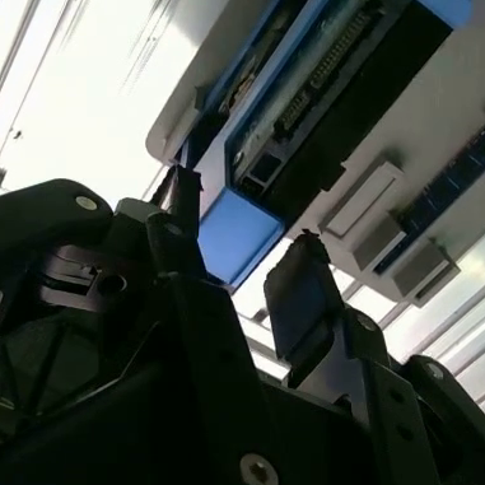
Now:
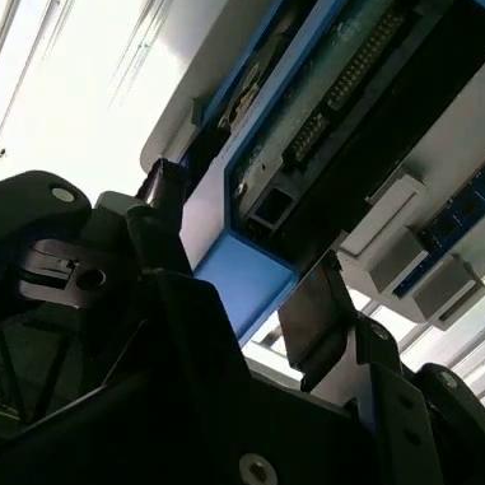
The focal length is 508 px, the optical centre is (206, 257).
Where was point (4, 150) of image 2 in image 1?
[20, 132]
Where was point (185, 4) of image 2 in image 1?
[190, 2]
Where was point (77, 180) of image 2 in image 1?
[86, 161]
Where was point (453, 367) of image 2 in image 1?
[430, 346]
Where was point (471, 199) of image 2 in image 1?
[445, 185]
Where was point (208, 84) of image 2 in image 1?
[210, 75]
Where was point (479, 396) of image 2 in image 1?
[453, 374]
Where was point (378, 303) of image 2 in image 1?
[361, 283]
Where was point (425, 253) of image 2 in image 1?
[403, 234]
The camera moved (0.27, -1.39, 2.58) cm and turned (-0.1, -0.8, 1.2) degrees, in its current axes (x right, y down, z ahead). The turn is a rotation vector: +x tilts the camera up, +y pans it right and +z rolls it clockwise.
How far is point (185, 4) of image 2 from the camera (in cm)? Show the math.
Match in image 1: (190, 2)
Lens distortion: small
Corrected for the turn = (190, 2) rotated by (0.1, 0.8, -1.2) degrees = (192, 1)
Disparity in x = 192 - 185 = 7 px, too small to triangulate
Depth by eye ~ 23.2 cm
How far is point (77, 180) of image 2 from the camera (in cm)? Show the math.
Match in image 1: (86, 161)
Lens distortion: small
Corrected for the turn = (86, 161) rotated by (0.1, 0.8, -1.2) degrees = (91, 163)
Disparity in y = 163 - 180 = -17 px
Pixels from centre = 163 - 257 = -94 px
Depth = (focal length * move down - pixels from centre * move ahead) / disparity = (508 * (-1.39) - (-94) * 2.58) / (-17) = (-706.12 - (-242.52)) / (-17) = -463.6 / (-17) = 27.3 cm
